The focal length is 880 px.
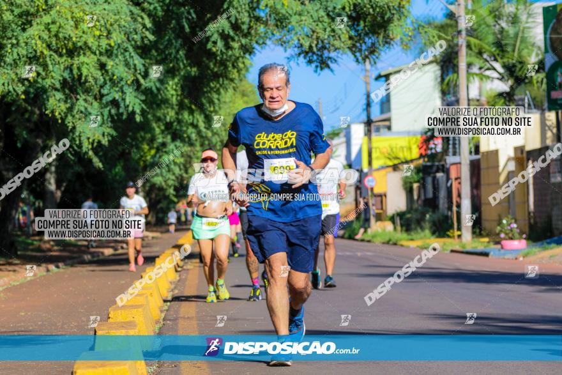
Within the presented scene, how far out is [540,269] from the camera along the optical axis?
670 inches

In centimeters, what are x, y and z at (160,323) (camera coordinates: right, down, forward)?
(-127, 144, 930)

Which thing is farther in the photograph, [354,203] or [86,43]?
[354,203]

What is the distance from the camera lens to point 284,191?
6523 millimetres

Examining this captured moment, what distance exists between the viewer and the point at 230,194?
663 centimetres

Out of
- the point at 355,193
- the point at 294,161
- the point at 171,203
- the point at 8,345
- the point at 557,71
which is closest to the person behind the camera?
the point at 294,161

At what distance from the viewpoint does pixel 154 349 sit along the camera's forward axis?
7574 millimetres

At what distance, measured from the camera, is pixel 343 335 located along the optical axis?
26.2ft

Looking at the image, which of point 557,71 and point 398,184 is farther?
point 398,184

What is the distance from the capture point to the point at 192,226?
11297 millimetres

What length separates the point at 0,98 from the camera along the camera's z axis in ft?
58.4

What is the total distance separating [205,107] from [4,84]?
30.5 ft

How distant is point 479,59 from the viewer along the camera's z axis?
38.1 meters

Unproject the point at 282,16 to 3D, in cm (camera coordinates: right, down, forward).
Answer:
(3, -361, 1866)

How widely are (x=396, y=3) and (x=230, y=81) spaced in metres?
5.46

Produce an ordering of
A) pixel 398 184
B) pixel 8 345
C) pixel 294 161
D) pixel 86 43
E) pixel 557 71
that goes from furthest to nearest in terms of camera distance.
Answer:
pixel 398 184
pixel 557 71
pixel 86 43
pixel 8 345
pixel 294 161

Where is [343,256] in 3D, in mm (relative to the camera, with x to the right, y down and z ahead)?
(1637, 1814, 23141)

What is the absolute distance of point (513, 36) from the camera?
37562 millimetres

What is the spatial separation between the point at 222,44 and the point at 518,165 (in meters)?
13.0

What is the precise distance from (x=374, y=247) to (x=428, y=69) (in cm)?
3601

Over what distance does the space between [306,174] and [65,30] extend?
9.18 m

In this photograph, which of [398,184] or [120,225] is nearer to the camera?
[120,225]

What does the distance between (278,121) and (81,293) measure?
26.5ft
